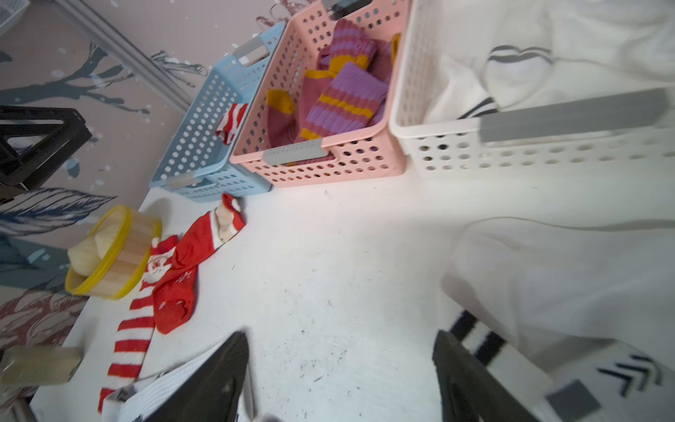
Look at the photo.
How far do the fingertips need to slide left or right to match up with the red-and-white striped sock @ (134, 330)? For the red-and-white striped sock @ (134, 330): 32.0 centimetres left.
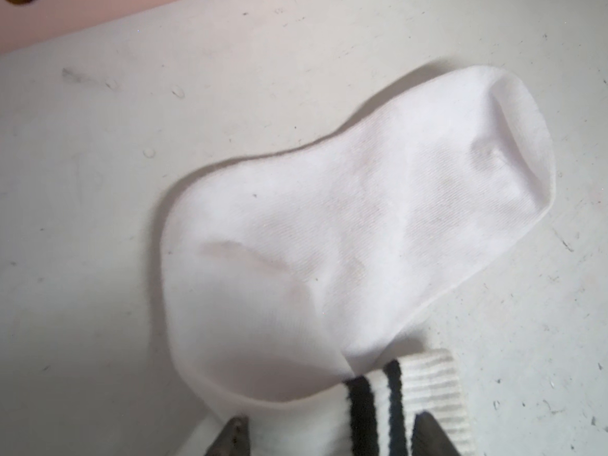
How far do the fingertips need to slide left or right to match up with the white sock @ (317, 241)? For the white sock @ (317, 241): 0.4 centimetres left.
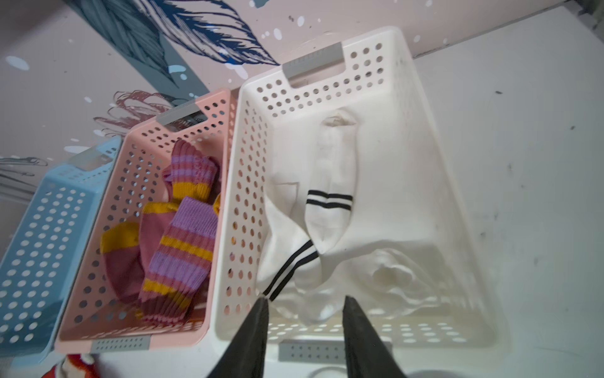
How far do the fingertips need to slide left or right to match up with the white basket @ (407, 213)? For the white basket @ (407, 213): 11.5 centimetres right.
